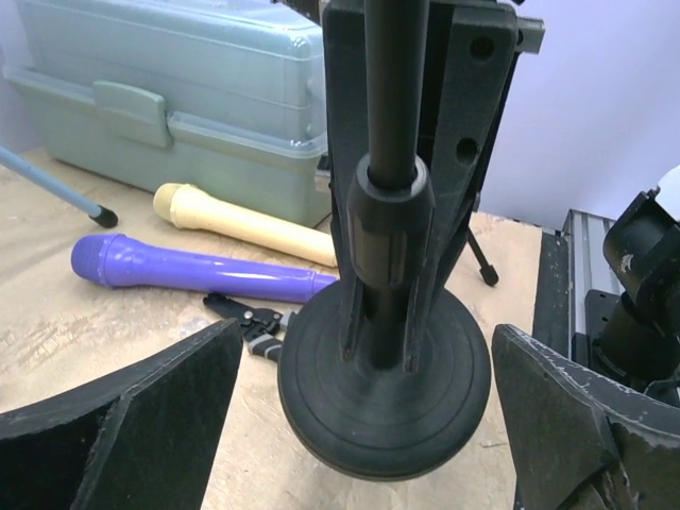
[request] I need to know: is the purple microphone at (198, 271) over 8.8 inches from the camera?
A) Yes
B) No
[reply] A
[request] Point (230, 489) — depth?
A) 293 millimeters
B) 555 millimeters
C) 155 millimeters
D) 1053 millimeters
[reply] A
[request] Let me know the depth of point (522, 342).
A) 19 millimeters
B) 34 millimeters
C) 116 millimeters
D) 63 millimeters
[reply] C
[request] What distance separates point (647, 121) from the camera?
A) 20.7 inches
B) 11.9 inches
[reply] A
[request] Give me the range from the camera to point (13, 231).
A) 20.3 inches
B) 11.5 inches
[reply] A
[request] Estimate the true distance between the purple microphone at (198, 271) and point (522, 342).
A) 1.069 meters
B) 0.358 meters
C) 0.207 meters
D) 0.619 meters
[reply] B
